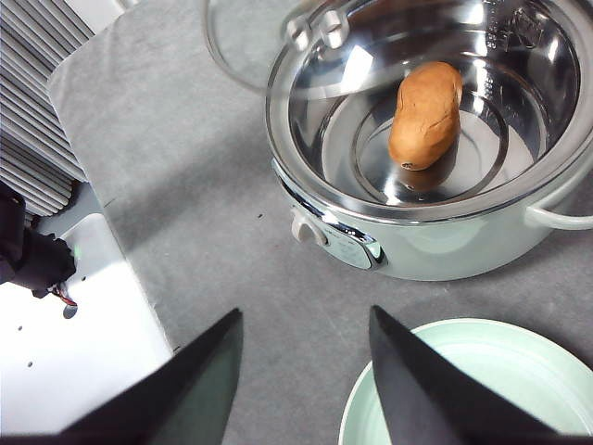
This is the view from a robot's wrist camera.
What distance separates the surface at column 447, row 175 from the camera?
about 37.8 cm
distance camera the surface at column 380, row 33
about 38.2 cm
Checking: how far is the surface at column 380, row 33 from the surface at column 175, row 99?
about 31.3 cm
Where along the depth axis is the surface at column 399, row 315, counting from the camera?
about 36.8 cm
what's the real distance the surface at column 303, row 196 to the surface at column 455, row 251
about 11.2 cm
